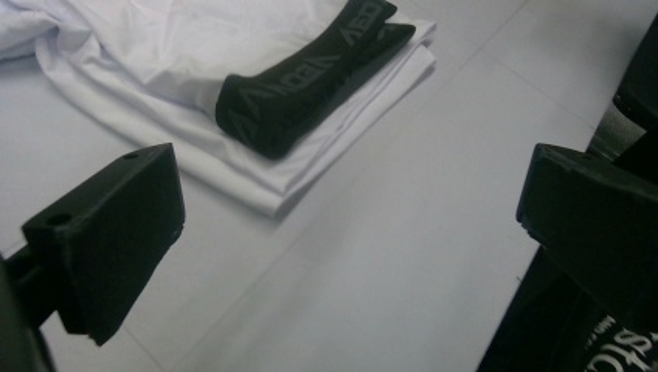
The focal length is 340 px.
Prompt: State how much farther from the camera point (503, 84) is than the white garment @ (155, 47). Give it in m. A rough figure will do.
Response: ~0.06m

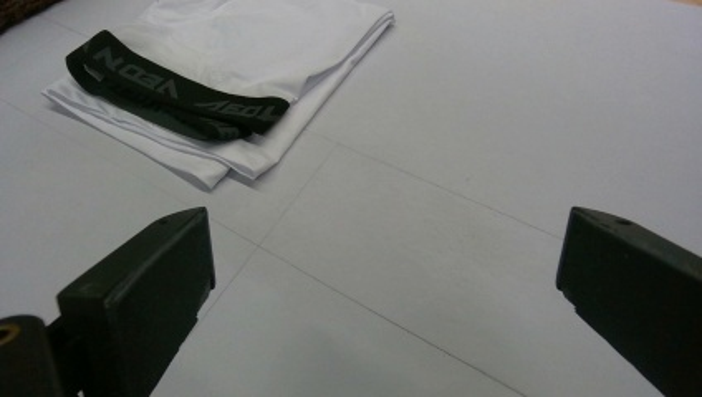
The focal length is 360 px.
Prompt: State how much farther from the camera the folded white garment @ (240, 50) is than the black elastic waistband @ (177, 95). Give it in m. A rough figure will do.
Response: ~0.04m

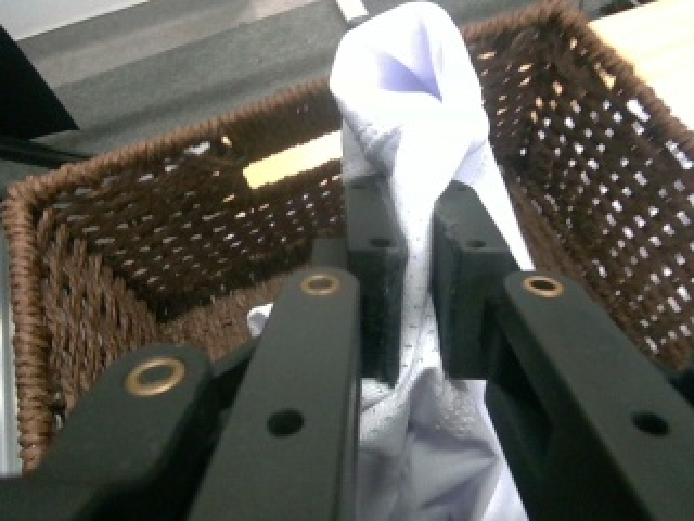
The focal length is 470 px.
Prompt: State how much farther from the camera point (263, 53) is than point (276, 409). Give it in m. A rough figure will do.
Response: ~1.31m

